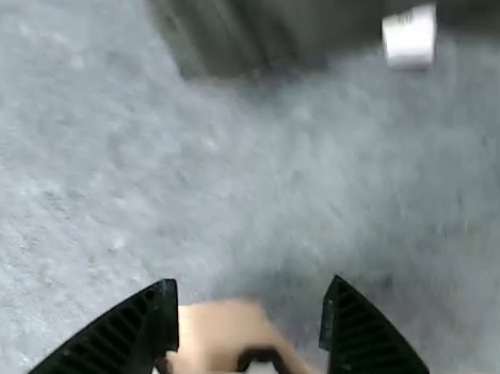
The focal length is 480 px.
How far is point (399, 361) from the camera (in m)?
0.095
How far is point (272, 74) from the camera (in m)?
0.167
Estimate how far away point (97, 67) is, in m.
0.167
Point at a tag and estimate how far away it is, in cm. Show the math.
Location: (408, 34)
Edges: (409, 11), (409, 68)
Apparent size = 68 − 11 = 57 px
Physical size ≈ 1.9 cm
Depth = focal length × physical size / apparent size = 480 × 1.9 / 57 = 16.0 cm
